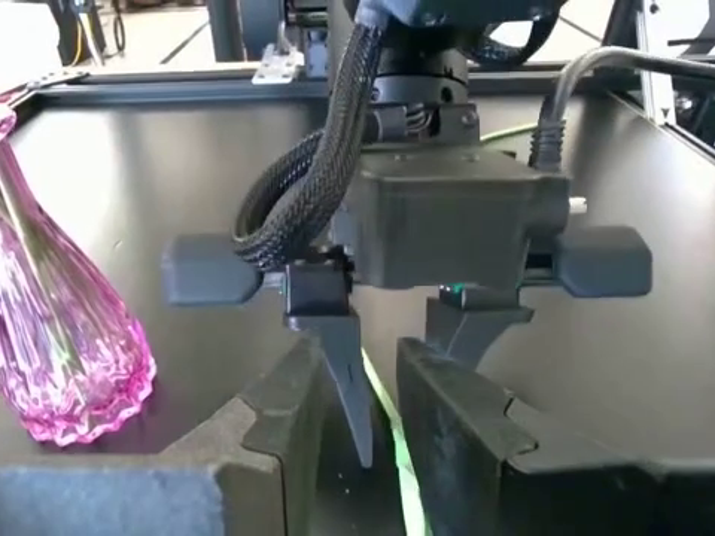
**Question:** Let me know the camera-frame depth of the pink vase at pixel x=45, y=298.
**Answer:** Depth: 205 millimetres.

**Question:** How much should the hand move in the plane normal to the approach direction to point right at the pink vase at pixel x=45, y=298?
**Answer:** To center the pink vase at pixel x=45, y=298 on the tool axis, the gripper moves 126 millimetres left and 25 millimetres down.

